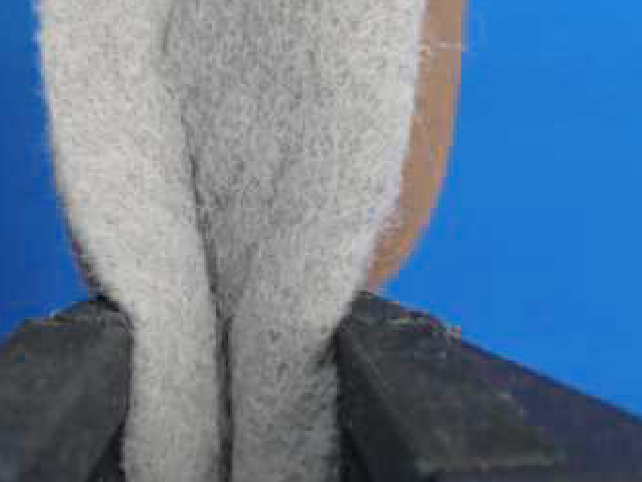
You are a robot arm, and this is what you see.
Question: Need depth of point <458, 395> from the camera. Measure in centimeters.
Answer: 11.2 cm

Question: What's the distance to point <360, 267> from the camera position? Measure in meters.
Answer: 0.138 m

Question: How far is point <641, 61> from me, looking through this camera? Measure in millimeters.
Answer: 261 mm

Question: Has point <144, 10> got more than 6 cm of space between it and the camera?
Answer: Yep

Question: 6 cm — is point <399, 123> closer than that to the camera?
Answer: Nope

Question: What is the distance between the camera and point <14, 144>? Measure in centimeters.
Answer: 27.5 cm

